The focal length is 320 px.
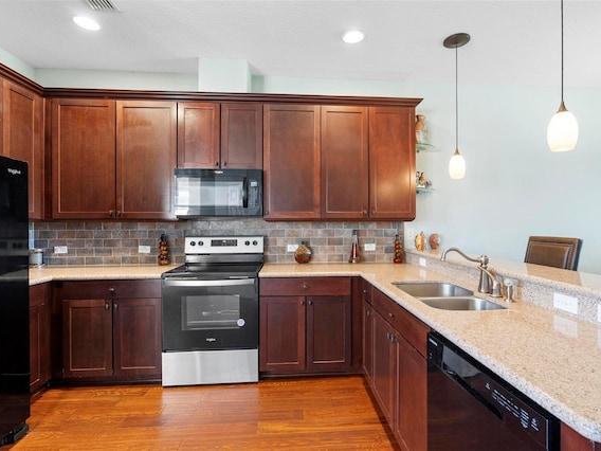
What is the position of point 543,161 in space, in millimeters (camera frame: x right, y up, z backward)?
(2598, 684, -3293)

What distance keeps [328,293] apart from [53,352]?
2.15m

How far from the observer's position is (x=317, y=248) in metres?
3.16

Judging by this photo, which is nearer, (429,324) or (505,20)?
(429,324)

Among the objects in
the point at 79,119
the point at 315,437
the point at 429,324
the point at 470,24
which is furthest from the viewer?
the point at 79,119

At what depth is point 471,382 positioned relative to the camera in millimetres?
1008

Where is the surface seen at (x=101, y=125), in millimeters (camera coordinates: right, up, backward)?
(-1680, 846, -2773)

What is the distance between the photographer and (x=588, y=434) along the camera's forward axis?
601 millimetres

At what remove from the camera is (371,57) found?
2.78 metres

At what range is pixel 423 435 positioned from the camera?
1354 millimetres

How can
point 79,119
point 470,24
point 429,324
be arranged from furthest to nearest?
point 79,119 → point 470,24 → point 429,324

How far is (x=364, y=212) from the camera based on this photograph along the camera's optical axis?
2.88 metres

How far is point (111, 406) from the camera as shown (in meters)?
2.31

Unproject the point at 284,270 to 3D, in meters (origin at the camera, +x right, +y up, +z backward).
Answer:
(-0.13, -0.38, -2.70)

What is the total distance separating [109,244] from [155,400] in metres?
1.51

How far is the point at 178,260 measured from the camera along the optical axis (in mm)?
3108

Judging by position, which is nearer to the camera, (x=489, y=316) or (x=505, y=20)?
(x=489, y=316)

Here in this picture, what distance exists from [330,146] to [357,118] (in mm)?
359

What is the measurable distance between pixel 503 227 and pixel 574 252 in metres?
1.15

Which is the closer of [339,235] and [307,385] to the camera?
[307,385]

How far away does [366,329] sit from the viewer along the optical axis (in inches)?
96.2

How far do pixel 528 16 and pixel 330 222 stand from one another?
2.17 m

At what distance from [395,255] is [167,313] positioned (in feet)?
6.89
